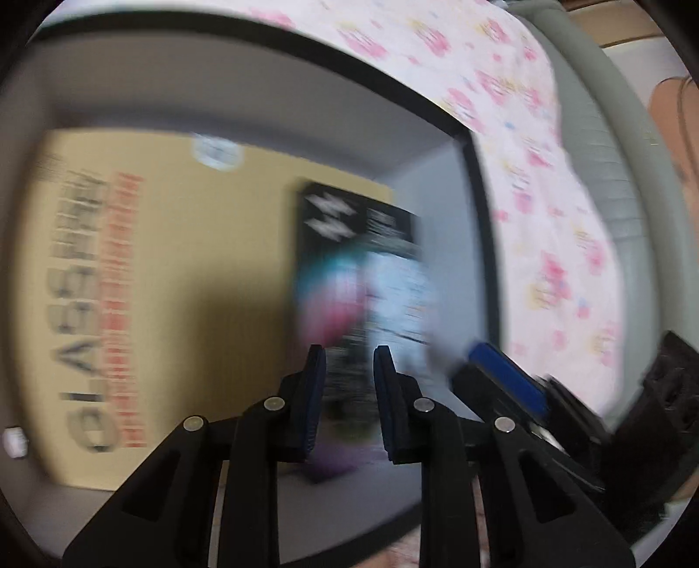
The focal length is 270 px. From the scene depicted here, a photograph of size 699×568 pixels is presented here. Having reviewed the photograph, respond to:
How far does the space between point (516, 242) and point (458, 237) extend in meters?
0.21

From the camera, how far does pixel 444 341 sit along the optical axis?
0.626ft

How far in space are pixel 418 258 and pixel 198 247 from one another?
14.9 centimetres

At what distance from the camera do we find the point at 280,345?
0.496ft

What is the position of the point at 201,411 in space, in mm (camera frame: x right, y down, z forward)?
(-80, 69, 119)

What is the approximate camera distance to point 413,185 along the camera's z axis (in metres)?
0.22

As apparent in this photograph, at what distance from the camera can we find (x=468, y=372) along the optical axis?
116 millimetres

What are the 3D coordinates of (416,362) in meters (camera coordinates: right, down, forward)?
(0.049, 0.054, 0.181)

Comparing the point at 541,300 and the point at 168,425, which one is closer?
the point at 168,425

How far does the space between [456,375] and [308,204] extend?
0.12 metres

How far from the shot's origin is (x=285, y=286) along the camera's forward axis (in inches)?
6.16

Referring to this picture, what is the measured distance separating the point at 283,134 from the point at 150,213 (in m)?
0.10

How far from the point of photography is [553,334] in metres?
0.30

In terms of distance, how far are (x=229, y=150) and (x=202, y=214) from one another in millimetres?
46

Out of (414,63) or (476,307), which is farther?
(414,63)

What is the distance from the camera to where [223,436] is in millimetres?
68

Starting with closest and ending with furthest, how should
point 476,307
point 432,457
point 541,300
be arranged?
point 432,457, point 476,307, point 541,300

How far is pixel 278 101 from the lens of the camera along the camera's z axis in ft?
0.41

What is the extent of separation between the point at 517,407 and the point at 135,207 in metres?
0.21

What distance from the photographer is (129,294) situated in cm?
10.4

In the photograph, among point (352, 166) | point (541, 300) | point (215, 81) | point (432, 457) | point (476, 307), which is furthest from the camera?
point (541, 300)

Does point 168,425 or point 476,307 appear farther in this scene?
point 476,307

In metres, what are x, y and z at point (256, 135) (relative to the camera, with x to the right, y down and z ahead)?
(-0.060, -0.100, 0.151)
